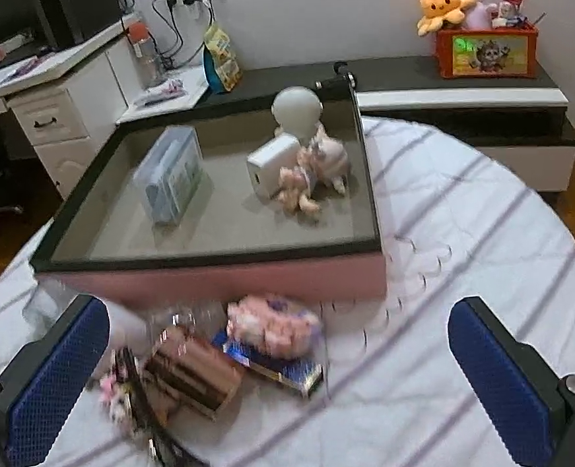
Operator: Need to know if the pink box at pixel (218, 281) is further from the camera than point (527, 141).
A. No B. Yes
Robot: A
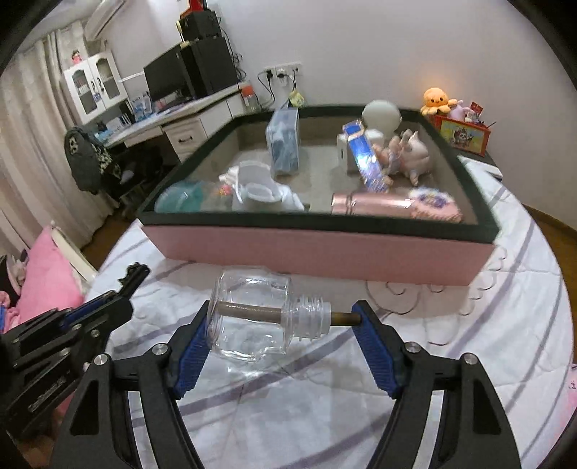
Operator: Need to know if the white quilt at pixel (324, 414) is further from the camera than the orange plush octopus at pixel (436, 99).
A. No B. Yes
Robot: A
